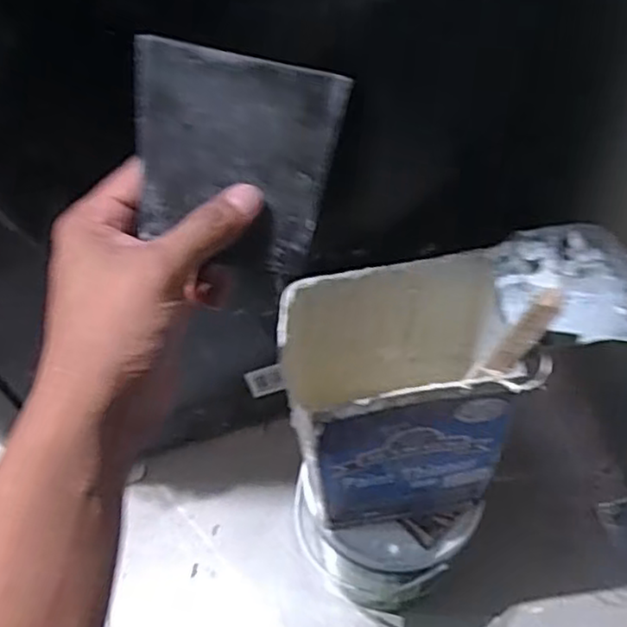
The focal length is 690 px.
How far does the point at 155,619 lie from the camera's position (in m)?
0.794

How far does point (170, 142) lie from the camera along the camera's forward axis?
0.323m

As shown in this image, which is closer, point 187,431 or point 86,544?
point 86,544

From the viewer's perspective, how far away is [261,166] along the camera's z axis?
13.22 inches

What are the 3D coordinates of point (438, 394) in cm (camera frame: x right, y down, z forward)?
(8.0, 5.2, 44.7)

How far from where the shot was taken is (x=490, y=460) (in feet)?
1.844

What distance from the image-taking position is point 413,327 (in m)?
0.562

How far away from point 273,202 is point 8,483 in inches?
6.75

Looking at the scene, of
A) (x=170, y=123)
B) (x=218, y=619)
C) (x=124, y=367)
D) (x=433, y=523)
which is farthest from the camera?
(x=218, y=619)

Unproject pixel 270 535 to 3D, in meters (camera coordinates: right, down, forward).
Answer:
(-0.052, 0.269, 0.848)

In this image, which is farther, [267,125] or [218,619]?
[218,619]

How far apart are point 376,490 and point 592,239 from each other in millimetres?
276

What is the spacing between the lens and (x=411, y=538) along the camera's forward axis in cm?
62.6

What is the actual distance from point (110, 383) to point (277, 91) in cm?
15.8

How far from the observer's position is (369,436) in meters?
0.487

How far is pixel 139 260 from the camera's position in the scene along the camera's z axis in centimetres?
29.0

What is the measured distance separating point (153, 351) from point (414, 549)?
1.366ft

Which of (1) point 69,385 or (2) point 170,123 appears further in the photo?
(2) point 170,123

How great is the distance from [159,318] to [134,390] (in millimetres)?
32

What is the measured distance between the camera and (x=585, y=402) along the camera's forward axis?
890 mm

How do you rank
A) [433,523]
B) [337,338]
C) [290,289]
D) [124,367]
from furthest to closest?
1. [433,523]
2. [337,338]
3. [290,289]
4. [124,367]

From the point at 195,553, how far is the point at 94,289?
2.019 feet

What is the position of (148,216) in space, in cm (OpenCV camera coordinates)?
(-7.7, -4.5, 32.2)
